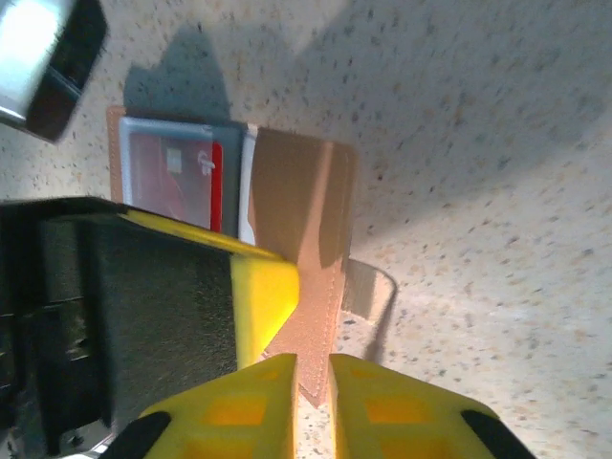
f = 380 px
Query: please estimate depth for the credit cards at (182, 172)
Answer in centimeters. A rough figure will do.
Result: 18 cm
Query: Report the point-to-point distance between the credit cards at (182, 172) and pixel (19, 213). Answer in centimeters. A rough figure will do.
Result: 9 cm
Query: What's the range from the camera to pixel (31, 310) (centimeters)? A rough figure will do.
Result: 9 cm
